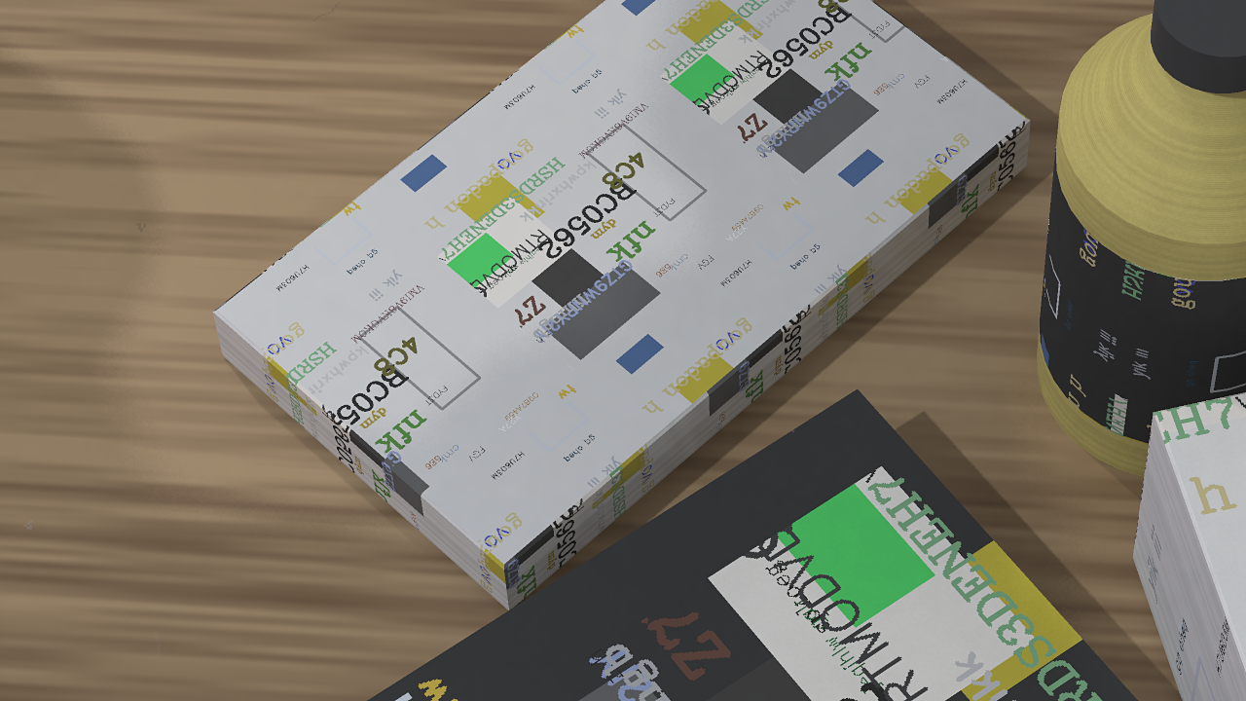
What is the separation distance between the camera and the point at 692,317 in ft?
3.169

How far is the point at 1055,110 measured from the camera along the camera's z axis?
1.022 metres

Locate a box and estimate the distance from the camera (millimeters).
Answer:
[615,262], 976 millimeters

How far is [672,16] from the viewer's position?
1017 millimetres

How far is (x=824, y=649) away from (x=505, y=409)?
101 mm

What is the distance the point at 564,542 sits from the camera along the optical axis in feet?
3.102

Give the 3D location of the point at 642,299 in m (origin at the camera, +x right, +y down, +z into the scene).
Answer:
(0.005, -0.012, 0.969)

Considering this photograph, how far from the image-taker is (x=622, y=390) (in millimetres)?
955

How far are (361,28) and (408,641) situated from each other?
0.606 feet

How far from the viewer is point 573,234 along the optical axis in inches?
38.61

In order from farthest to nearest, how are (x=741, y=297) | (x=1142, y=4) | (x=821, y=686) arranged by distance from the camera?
(x=1142, y=4) → (x=741, y=297) → (x=821, y=686)

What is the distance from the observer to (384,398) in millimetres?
956

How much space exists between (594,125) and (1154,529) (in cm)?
18.1

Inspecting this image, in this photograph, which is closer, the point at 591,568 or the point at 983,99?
the point at 591,568

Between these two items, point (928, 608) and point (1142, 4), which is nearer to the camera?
point (928, 608)

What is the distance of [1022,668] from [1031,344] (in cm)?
10.6

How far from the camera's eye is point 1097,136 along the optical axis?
883 mm

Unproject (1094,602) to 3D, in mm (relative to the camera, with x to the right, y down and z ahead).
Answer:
(112, 60, 943)
